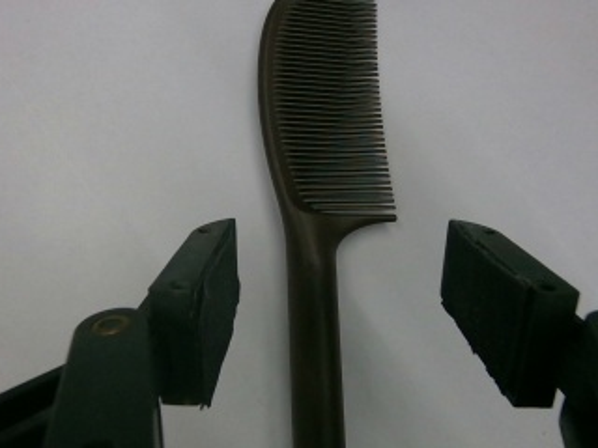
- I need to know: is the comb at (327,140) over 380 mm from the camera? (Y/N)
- N.
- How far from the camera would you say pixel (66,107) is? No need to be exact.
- Its depth is about 16 cm.
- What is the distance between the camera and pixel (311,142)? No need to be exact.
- 16 cm from the camera.
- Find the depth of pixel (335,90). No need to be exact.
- Its depth is about 17 cm.
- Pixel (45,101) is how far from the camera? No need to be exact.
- 16 cm or so.
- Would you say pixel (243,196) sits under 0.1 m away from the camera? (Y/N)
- N.
